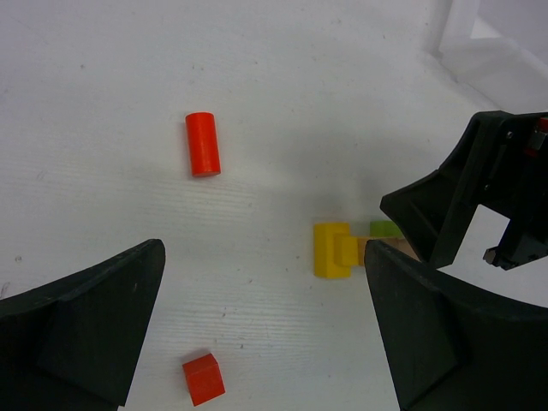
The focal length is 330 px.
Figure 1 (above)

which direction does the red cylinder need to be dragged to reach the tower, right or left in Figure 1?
right
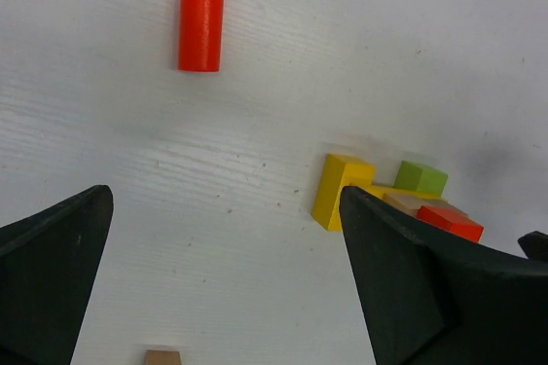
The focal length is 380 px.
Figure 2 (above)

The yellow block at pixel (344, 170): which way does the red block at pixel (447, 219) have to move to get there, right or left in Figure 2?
left
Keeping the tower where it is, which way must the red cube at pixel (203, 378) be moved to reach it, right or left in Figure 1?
right
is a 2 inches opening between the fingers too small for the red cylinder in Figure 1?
no
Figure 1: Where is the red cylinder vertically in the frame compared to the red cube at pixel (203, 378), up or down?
up
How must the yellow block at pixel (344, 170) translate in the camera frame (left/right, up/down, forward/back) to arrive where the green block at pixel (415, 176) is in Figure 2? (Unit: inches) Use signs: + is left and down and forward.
-2.4, +0.2, +1.1
